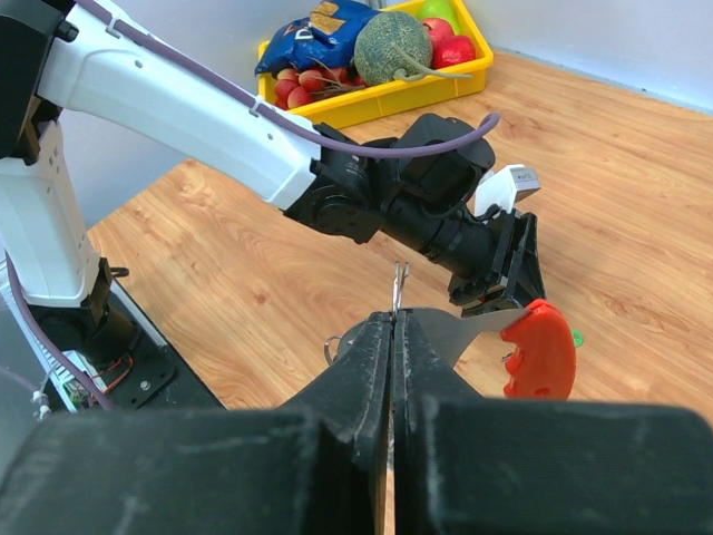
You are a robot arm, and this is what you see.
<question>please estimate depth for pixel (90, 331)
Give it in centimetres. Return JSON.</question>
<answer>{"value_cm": 53.5}</answer>
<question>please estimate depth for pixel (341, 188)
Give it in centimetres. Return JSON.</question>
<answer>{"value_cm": 37.4}</answer>
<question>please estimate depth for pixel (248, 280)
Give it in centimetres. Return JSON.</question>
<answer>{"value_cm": 64.2}</answer>
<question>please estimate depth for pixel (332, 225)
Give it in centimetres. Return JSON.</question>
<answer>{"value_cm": 39.7}</answer>
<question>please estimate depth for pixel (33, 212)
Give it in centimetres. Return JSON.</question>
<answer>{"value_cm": 40.1}</answer>
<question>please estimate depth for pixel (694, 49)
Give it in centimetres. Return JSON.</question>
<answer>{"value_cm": 60.3}</answer>
